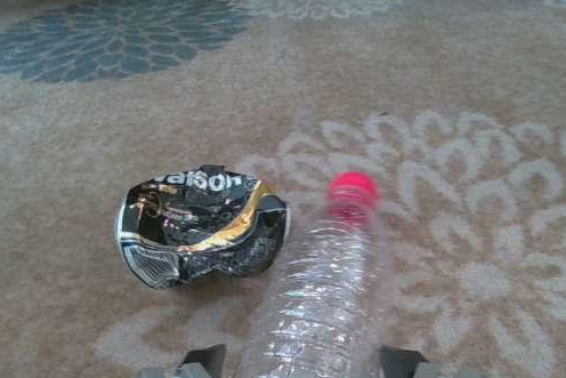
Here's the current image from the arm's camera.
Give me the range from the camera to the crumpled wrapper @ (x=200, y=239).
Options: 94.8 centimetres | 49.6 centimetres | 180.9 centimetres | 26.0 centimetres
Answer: 26.0 centimetres
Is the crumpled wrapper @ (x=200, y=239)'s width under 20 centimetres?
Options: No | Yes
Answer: Yes
